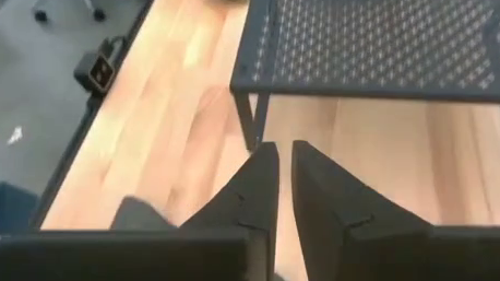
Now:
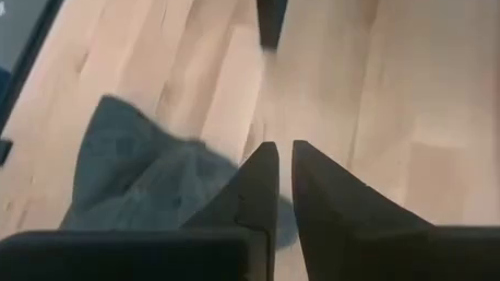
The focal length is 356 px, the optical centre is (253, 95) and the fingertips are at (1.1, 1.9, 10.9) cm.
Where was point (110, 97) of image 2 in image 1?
[130, 198]
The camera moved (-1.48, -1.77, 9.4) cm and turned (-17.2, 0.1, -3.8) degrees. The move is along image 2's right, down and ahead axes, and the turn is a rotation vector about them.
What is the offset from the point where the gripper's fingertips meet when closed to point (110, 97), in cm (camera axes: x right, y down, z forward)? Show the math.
Same point in image 1: (130, 198)
Lens distortion: small
With the camera's turn undone = (130, 198) rotated by (17.2, -0.1, 3.8) degrees = (131, 80)
Shift in x = 131 − 110 = 21 px
Pixels from centre = 131 − 253 = -122 px
Depth = (focal length × move right − pixels from centre × move ahead) ÷ shift = (356 × (-1.48) − (-122) × 9.4) ÷ 21 = (-526.88 − (-1146.8)) ÷ 21 = 619.92 ÷ 21 = 29.5 cm
Right of the camera = (x − centre x) × depth ÷ focal length = (110 − 253) × 29.5 ÷ 356 = -11.8 cm
Down from the camera = (y − centre y) × depth ÷ focal length = (97 − 95) × 29.5 ÷ 356 = 0.2 cm
From the fingertips = (right, down, depth) − fingertips = (-11.8, 0.2, 29.5) − (1.1, 1.9, 10.9) = (-12.9, -1.7, 18.6) cm
Is that point where the fingertips would close? no
